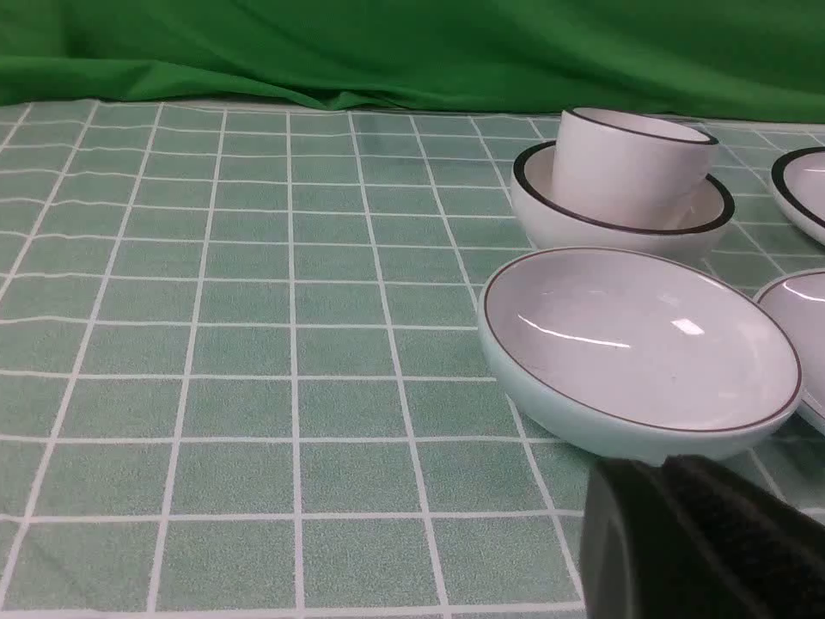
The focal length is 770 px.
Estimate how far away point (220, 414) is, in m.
0.323
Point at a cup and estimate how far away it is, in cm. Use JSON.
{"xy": [632, 160], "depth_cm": 37.1}
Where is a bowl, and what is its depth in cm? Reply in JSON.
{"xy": [639, 358], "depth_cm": 36.7}
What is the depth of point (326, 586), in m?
0.260
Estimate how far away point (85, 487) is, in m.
0.287
